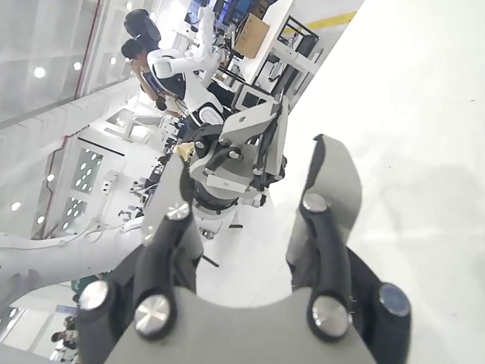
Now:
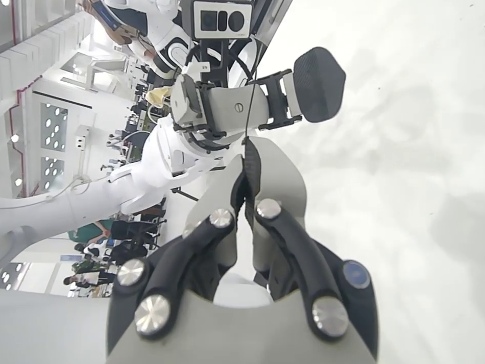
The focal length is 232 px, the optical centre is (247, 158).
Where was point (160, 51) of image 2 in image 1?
[192, 113]
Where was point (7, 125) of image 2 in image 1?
[48, 165]
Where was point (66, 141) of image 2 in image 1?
[94, 184]
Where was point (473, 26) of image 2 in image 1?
[473, 118]
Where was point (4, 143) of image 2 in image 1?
[40, 181]
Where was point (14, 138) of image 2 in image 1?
[50, 177]
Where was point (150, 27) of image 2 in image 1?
[187, 93]
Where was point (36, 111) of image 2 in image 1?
[75, 155]
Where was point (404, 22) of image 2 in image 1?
[408, 109]
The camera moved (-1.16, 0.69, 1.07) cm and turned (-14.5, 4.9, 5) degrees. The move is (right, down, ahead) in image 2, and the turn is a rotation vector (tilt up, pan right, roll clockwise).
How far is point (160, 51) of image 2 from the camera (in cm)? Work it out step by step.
In image 1: (192, 113)
Lens distortion: small
Without the rotation = (192, 113) rotated by (14.5, -4.9, -5) degrees = (158, 52)
Disparity in x = 158 - 160 = -2 px, too small to triangulate
Estimated depth ≈ 169.7 cm
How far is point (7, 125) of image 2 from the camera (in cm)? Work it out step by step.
In image 1: (48, 165)
Lens distortion: too large to triangulate
Estimated depth ≈ 447.4 cm
